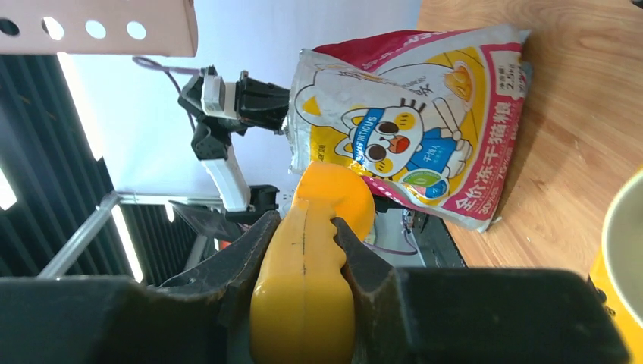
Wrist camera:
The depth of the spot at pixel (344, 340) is 7 cm.
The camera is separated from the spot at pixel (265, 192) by 81 cm.
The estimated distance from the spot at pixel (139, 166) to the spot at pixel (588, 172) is 112 cm.
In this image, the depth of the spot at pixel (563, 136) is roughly 35 cm.
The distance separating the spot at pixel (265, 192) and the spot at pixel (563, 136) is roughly 61 cm.
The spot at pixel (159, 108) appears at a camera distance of 95 cm.
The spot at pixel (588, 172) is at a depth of 32 cm.
